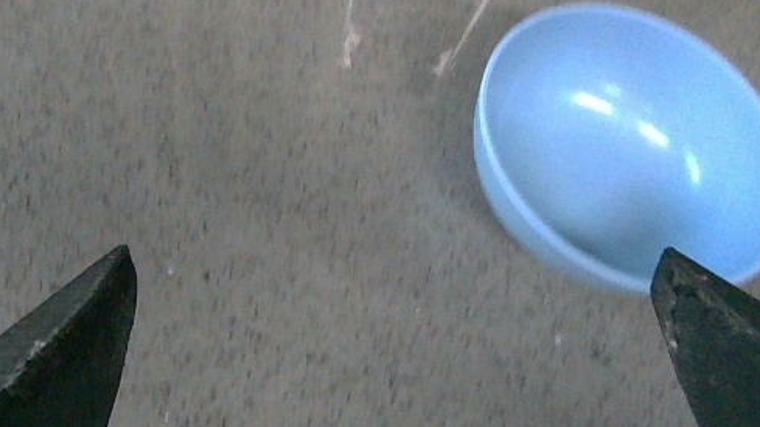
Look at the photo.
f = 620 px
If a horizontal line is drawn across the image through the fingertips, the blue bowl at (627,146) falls above it.
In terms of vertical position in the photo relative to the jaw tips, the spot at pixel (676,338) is further down.
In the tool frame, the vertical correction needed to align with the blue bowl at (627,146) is 87 millimetres down.
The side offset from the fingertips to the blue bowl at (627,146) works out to 139 millimetres right.
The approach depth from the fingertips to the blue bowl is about 187 millimetres.
